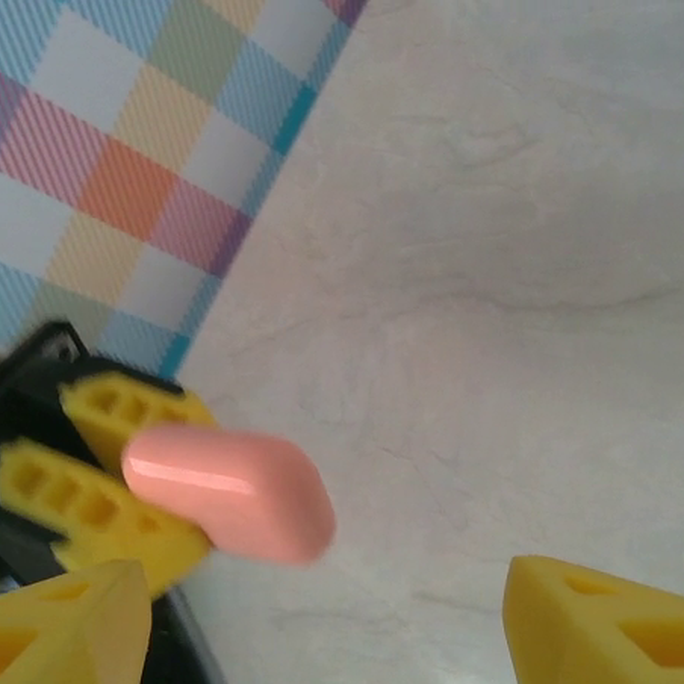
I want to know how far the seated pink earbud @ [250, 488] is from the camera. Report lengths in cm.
14.4 cm

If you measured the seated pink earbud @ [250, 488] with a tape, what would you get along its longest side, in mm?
57 mm

